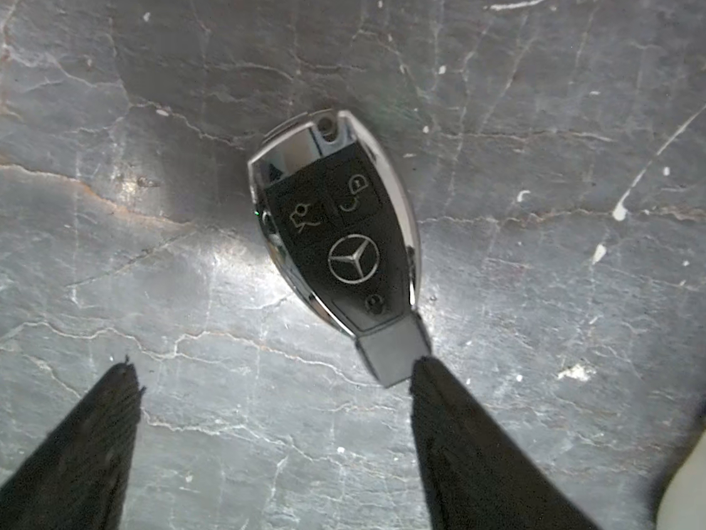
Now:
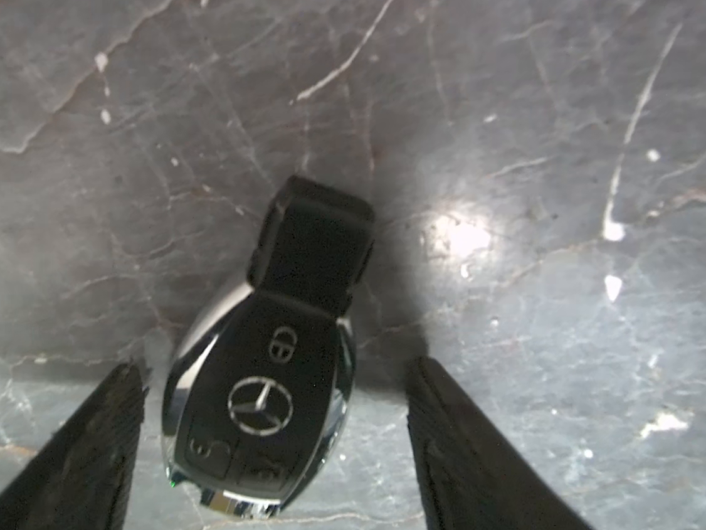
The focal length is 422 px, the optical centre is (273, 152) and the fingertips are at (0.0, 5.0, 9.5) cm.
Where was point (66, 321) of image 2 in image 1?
[208, 88]
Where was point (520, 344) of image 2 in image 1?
[524, 270]
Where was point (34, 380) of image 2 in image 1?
[144, 128]
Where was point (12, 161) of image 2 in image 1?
out of view
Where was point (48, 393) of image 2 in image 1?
[147, 146]
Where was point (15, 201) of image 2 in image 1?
out of view
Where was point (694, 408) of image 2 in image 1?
[598, 368]
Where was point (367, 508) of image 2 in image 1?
[344, 365]
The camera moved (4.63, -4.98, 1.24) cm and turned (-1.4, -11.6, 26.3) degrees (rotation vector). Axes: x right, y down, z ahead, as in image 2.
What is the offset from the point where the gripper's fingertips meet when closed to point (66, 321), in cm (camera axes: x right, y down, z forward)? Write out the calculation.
In image 1: (208, 88)
Lens distortion: small
With the camera's turn undone = (208, 88) rotated by (1.4, 11.6, -26.3) degrees = (267, 95)
Disparity in y = 95 - 321 = -226 px
Pixels from centre = 95 - 152 = -57 px
Depth = (focal length * move down - pixels from centre * move ahead) / disparity = (422 * (-4.98) - (-57) * 1.24) / (-226) = (-2101.56 - (-70.68)) / (-226) = -2030.88 / (-226) = 9.0 cm
Right of the camera ≈ -4.4 cm
Down from the camera ≈ 3.4 cm
From the fingertips = (right, down, depth) - fingertips = (-4.4, 3.4, 9.0) - (0.0, 5.0, 9.5) = (-4.4, -1.6, -0.5) cm
Would the fingertips close on that exact spot? maybe
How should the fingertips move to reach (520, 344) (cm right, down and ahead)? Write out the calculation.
In image 1: (524, 270)
Lens distortion: small
With the camera's turn undone = (524, 270) rotated by (1.4, 11.6, -26.3) degrees = (685, 113)
Disparity in y = 113 - 344 = -231 px
Pixels from centre = 113 - 152 = -39 px
Depth = (focal length * move down - pixels from centre * move ahead) / disparity = (422 * (-4.98) - (-39) * 1.24) / (-231) = (-2101.56 - (-48.36)) / (-231) = -2053.2 / (-231) = 8.9 cm
Right of the camera ≈ 5.2 cm
Down from the camera ≈ 3.8 cm
From the fingertips = (right, down, depth) - fingertips = (5.2, 3.8, 8.9) - (0.0, 5.0, 9.5) = (5.2, -1.2, -0.6) cm
Would the fingertips close on that exact spot? no
